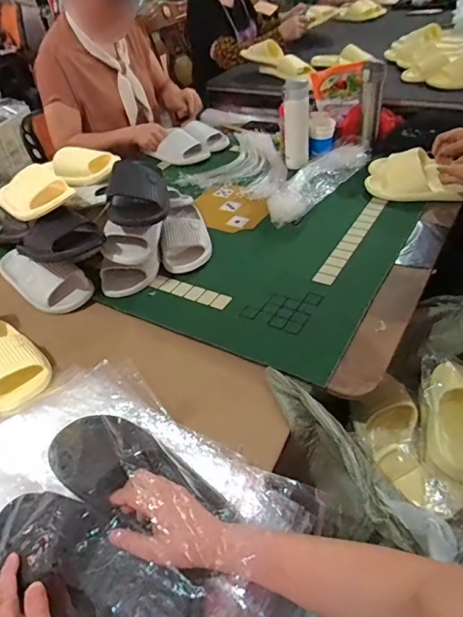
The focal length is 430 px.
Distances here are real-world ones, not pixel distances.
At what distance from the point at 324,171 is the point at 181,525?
0.972 metres

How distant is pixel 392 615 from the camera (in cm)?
38.6

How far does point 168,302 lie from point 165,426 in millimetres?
324

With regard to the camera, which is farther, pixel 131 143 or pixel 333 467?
pixel 131 143

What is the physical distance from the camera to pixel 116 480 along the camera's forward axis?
49.2 centimetres

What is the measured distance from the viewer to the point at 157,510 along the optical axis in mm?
450

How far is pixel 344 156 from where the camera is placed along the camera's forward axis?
1165 millimetres

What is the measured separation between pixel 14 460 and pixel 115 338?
255 millimetres

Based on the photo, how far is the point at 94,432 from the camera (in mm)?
544

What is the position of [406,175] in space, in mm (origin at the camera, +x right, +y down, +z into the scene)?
(419, -317, 1033)

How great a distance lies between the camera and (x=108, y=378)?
67.6 cm

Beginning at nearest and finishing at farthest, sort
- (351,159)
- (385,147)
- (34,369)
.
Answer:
(34,369), (351,159), (385,147)

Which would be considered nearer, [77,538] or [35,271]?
[77,538]

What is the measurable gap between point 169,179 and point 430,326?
80.6 centimetres

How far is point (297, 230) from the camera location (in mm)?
1001

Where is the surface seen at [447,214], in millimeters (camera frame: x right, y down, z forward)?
(488, -211, 972)

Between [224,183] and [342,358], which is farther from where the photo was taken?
[224,183]

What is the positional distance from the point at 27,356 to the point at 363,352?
542 millimetres

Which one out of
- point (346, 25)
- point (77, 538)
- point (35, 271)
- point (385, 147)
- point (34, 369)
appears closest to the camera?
point (77, 538)

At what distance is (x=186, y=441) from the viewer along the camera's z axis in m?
0.586

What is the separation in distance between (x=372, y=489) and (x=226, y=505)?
0.613ft

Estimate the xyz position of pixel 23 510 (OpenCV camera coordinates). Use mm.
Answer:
(-244, 237, 510)

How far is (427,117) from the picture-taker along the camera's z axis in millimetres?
1301
